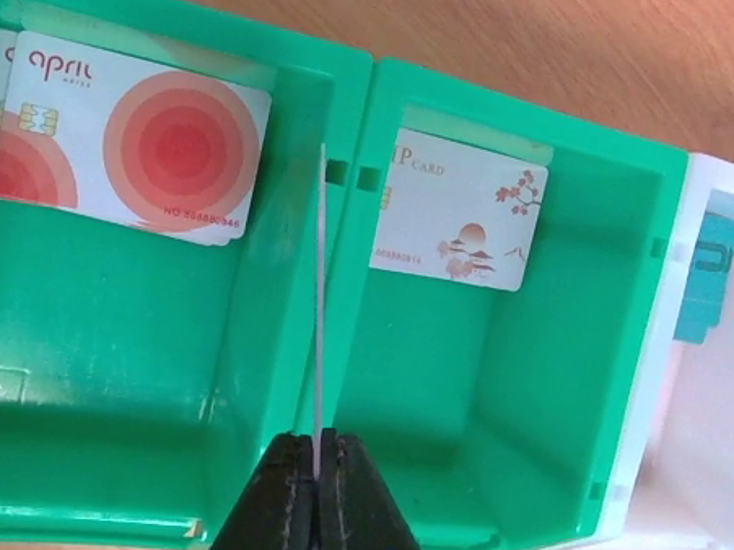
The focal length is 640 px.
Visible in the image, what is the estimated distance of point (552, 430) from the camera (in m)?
0.255

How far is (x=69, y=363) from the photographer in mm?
235

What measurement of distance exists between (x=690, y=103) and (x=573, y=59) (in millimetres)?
73

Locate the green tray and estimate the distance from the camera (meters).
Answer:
[43, 505], 0.200 meters

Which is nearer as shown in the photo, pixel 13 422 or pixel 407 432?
pixel 13 422

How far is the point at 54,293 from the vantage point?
228 millimetres

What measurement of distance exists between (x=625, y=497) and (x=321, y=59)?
18.8 cm

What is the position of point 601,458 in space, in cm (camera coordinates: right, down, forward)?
(8.2, 6.5, 23.6)

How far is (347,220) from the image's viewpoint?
0.601 feet

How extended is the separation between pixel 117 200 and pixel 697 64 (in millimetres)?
282

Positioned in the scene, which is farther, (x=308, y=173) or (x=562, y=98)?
(x=562, y=98)

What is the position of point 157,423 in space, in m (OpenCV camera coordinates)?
(-0.084, 0.059, 0.251)

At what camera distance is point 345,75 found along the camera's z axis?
176mm

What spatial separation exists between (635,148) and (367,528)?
0.189 m

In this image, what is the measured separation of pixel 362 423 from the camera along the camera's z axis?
11.27 inches

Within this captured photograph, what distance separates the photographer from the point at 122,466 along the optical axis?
234mm

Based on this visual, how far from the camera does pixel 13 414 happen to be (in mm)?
230

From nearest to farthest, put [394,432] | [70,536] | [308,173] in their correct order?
[308,173] → [70,536] → [394,432]
